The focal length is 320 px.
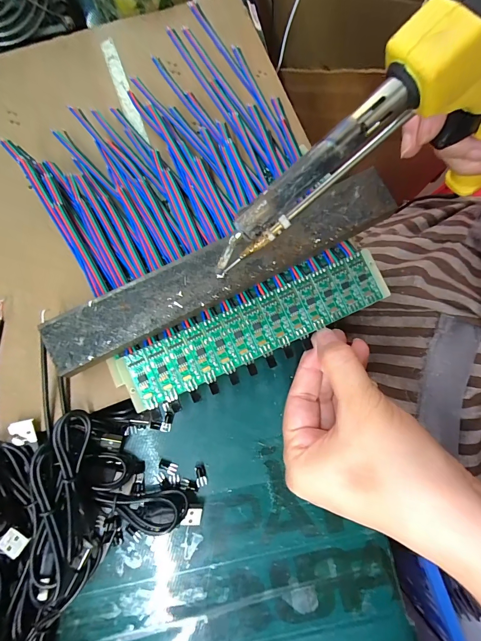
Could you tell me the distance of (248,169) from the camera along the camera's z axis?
207 mm

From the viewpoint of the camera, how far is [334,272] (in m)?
0.20

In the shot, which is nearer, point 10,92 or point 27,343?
point 27,343

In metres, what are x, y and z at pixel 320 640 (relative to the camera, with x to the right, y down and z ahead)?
(0.047, 0.187, 0.189)

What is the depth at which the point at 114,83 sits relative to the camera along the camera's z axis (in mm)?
226

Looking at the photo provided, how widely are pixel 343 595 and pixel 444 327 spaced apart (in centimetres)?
19.2

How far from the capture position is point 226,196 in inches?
8.05

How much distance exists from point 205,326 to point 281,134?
130 mm

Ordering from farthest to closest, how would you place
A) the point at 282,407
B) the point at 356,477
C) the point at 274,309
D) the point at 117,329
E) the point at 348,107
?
the point at 348,107, the point at 282,407, the point at 274,309, the point at 117,329, the point at 356,477

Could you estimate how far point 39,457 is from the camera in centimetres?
17.7

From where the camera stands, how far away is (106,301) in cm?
17.4

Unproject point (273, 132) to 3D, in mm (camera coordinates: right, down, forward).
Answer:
(21, -118, 205)

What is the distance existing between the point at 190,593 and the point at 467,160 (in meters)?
0.31

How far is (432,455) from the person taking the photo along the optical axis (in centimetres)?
13.6

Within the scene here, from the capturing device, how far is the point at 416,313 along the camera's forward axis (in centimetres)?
26.4

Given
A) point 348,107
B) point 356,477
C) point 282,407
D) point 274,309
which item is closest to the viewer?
point 356,477

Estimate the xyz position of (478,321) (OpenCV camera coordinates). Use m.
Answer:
(0.172, 0.001, 0.234)

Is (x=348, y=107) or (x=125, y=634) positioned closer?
(x=125, y=634)

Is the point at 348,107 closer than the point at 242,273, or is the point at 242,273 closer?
the point at 242,273

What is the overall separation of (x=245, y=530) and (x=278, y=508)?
0.03 m

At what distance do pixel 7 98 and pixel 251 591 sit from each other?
356 mm

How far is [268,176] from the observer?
0.21 m

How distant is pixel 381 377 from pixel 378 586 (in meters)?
0.14
